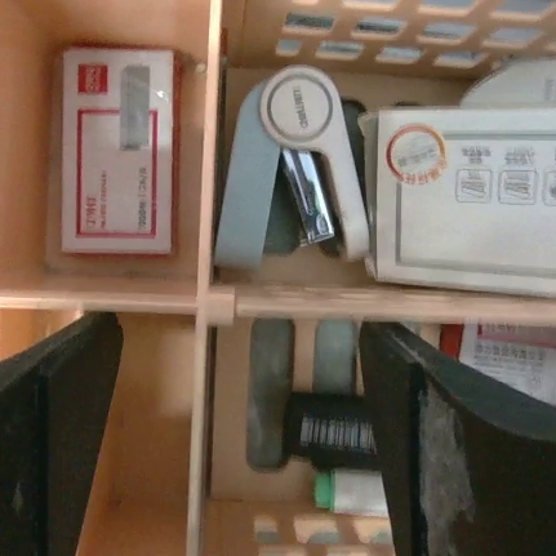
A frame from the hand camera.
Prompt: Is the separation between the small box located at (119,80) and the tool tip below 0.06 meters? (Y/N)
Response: N

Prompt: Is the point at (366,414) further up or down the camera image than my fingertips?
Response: down

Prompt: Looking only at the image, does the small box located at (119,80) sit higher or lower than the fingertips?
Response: higher

